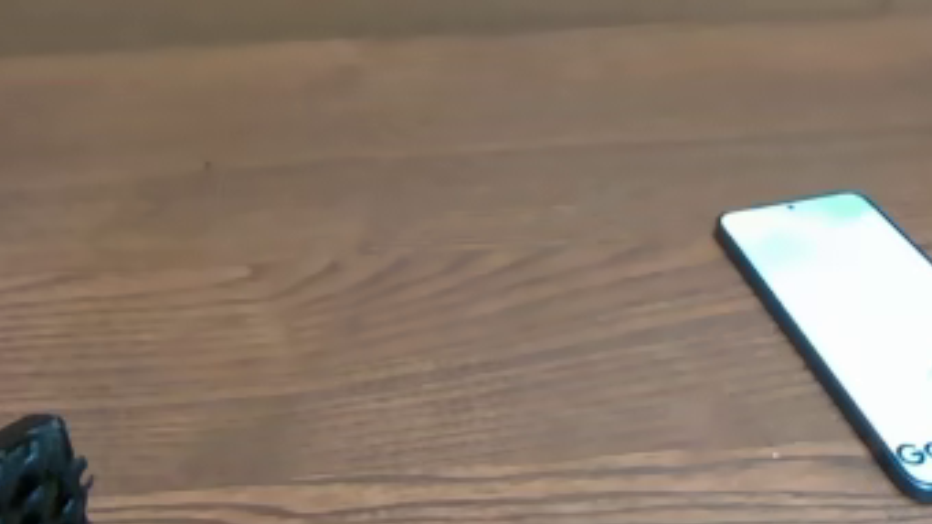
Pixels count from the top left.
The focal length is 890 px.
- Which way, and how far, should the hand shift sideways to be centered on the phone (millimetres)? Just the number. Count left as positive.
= -150
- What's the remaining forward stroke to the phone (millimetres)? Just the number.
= 180
